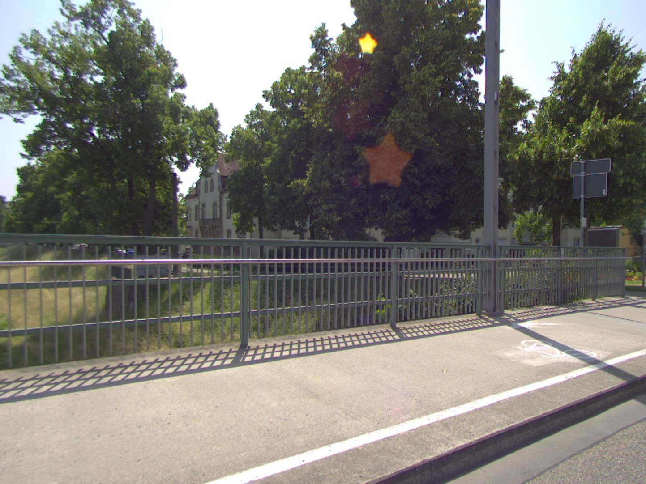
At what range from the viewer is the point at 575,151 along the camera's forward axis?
1427 cm

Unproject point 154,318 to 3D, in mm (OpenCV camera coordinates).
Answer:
(-9949, 4380, 27244)

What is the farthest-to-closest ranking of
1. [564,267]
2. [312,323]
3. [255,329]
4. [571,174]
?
[255,329]
[312,323]
[571,174]
[564,267]

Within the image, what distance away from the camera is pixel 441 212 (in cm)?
2050

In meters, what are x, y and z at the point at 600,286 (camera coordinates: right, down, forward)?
(6.79, 1.06, 10.38)

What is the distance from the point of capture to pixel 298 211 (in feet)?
84.8

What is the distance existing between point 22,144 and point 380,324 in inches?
1057

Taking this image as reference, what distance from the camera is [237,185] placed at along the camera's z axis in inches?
1227

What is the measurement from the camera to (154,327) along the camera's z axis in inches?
1070

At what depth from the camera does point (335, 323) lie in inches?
676

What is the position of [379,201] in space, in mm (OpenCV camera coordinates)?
(2434, -1689, 18880)

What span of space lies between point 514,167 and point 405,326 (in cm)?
670

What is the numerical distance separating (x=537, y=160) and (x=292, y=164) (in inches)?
621

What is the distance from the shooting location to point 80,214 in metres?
58.4

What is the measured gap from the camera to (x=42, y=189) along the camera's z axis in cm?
8360

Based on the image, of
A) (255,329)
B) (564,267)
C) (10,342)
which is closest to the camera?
(564,267)

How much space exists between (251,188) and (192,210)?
3902cm

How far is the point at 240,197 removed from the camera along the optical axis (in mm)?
30232

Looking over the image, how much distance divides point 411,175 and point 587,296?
10.0m

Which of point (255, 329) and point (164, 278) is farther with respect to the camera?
point (164, 278)

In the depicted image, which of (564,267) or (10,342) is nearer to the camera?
(564,267)

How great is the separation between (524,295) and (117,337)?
23630mm

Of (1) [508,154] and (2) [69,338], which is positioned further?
(2) [69,338]
